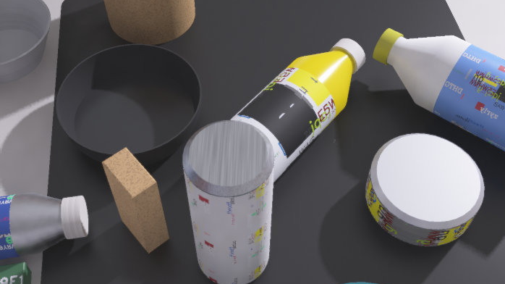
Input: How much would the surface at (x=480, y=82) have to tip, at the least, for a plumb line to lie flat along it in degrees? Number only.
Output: 59
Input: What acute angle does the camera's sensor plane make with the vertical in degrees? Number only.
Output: 54
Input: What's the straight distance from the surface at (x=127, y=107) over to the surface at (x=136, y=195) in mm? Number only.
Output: 158
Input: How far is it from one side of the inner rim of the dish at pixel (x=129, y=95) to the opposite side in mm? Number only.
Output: 117
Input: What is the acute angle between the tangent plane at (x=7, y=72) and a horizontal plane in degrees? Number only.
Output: 67
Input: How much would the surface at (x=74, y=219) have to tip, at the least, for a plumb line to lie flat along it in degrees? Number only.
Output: 55
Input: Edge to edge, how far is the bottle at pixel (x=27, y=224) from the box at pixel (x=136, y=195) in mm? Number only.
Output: 24
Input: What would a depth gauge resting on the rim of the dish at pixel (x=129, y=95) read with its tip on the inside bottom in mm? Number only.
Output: 28
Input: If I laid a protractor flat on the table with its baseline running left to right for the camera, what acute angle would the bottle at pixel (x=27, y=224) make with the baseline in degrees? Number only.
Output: 9
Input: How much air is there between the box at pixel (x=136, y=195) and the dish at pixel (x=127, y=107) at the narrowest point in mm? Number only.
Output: 29
